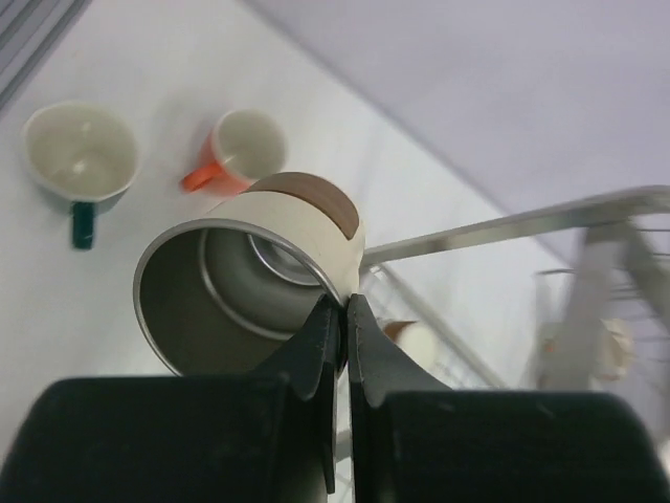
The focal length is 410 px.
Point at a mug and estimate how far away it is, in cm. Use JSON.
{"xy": [82, 149], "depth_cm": 40.3}
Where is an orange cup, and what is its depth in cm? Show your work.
Pixel: (243, 151)
Edge pixels: (221, 193), (266, 114)
Size in the image = √((266 - 221)² + (193 - 114)²) = 91 px
Actual size ≈ 10.0 cm
Depth = focal length × actual size / size in the image = 410 × 10.0 / 91 = 45.1 cm
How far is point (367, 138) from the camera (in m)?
0.658
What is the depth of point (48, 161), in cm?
36.7
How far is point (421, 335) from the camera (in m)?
0.474
